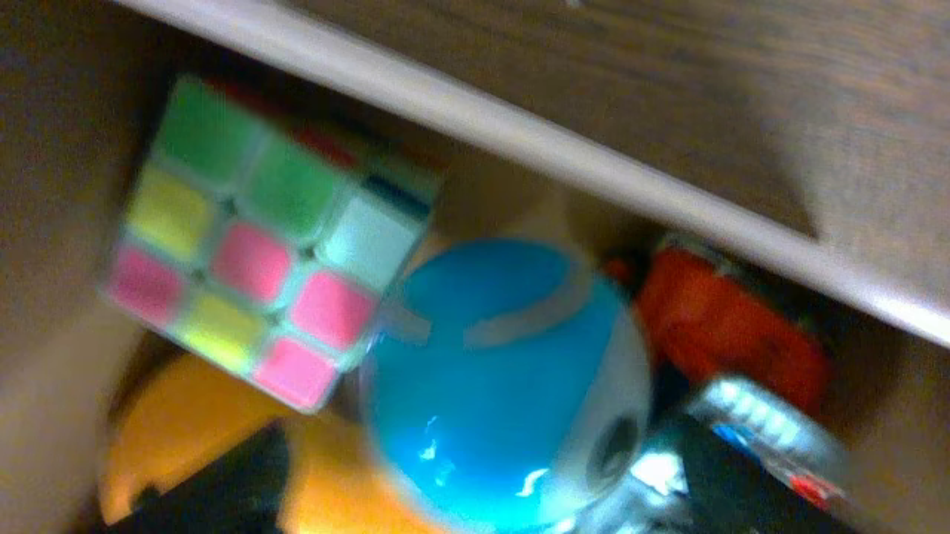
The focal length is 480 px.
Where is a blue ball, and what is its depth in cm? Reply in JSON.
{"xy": [506, 371], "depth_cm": 8.8}
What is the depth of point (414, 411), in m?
0.090
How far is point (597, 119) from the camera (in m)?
0.145
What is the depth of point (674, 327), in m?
0.124
